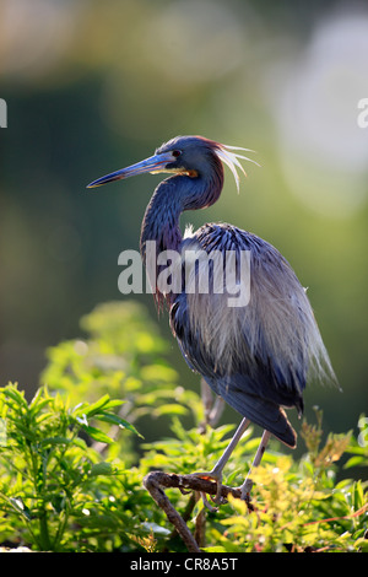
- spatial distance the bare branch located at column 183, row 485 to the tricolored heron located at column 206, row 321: 193 mm
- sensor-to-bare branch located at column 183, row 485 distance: 1016 mm
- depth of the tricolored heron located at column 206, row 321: 1119 mm
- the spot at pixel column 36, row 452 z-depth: 1064 mm
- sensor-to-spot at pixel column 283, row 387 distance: 1079 mm
